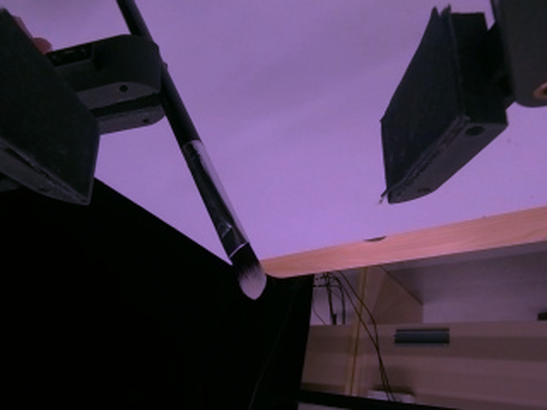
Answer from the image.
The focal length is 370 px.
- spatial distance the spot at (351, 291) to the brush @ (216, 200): 176 centimeters
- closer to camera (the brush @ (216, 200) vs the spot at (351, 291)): the brush @ (216, 200)
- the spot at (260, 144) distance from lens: 37 centimeters
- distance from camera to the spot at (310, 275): 164 centimeters
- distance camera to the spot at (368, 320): 162 centimeters
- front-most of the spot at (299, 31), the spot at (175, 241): the spot at (299, 31)
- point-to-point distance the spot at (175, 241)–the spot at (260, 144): 113 centimeters
